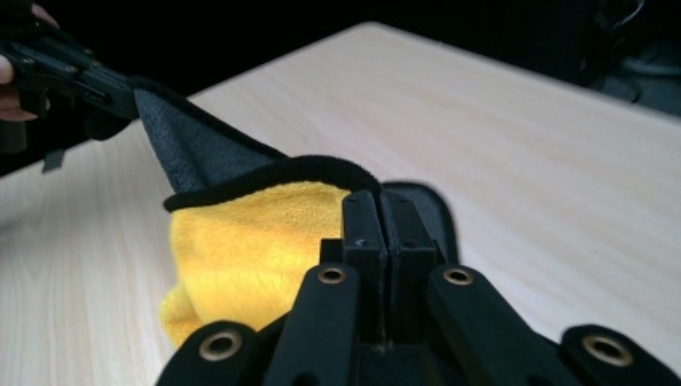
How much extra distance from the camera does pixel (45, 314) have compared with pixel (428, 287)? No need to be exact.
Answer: About 20 cm.
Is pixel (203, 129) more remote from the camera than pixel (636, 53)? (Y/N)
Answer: N.
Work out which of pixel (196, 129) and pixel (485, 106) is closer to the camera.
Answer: Pixel (196, 129).
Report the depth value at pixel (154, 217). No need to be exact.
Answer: About 33 cm.
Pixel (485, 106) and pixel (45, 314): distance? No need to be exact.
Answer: About 45 cm.
